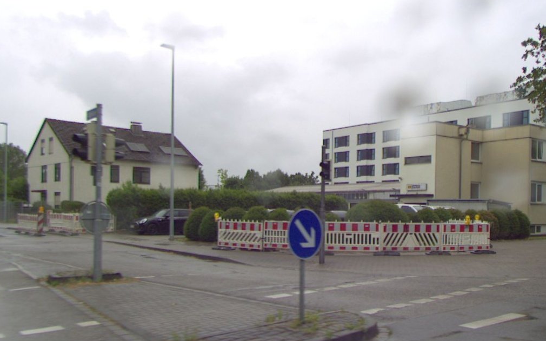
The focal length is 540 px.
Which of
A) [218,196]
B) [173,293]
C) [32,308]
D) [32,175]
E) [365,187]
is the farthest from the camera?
[365,187]

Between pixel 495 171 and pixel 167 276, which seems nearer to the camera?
pixel 167 276

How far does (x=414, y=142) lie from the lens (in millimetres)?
35945

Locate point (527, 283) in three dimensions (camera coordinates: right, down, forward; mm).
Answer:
(5517, 2351, 11089)

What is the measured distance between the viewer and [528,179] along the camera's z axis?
3423 cm

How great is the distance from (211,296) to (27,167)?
193 feet

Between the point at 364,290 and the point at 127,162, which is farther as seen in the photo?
the point at 127,162

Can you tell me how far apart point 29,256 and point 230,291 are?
8658mm

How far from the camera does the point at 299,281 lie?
1147cm

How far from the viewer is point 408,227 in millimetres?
17609

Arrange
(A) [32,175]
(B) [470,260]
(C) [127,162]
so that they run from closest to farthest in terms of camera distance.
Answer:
(B) [470,260]
(C) [127,162]
(A) [32,175]

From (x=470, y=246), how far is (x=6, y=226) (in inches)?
1357

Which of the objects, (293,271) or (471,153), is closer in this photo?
(293,271)

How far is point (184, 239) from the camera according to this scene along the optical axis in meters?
24.2

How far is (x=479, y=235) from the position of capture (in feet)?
64.5

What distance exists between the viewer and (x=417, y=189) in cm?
3549

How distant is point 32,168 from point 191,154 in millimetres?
16810

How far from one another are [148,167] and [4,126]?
534 inches

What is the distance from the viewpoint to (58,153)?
54.5 metres

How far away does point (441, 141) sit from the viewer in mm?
34636

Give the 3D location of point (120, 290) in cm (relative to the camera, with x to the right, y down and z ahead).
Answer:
(-269, 206, 969)

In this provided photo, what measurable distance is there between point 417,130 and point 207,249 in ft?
69.7

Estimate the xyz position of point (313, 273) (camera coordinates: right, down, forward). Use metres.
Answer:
(1.01, 2.41, 12.90)
